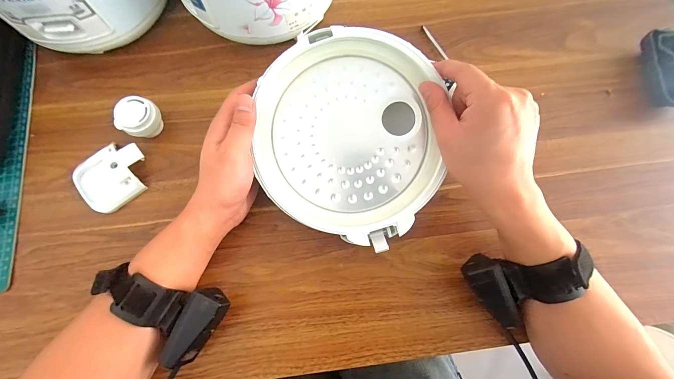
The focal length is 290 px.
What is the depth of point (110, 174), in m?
0.327
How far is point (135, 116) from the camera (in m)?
0.327
